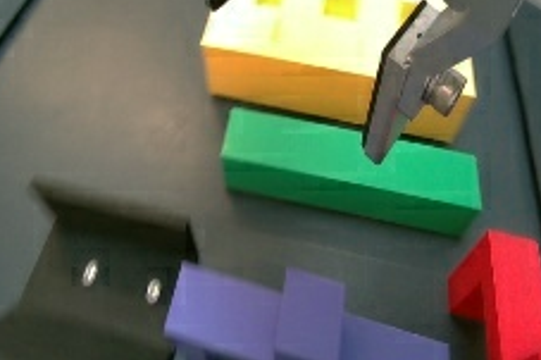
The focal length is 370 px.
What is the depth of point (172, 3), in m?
0.425
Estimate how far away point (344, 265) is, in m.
0.292
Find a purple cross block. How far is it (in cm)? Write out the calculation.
Location: (311, 311)
Edge pixels: (278, 333), (339, 342)
Apparent span = √((339 - 278)² + (342 - 333)²) = 62 px
Real span ≈ 2.9 cm
Distance from the camera = focal length × real span / apparent span = 370 × 2.9 / 62 = 17.3 cm
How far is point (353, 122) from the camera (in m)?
0.350
